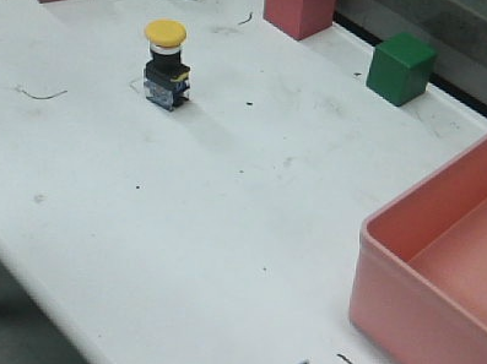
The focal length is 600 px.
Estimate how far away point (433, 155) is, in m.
0.607
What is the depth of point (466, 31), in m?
0.615
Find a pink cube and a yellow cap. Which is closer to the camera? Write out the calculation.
Pink cube: pixel (301, 15), depth ≈ 68.0 cm
Yellow cap: pixel (164, 33), depth ≈ 54.8 cm
Comparison: 54.8 < 68.0
Closer to the camera: yellow cap
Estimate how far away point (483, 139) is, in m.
0.466
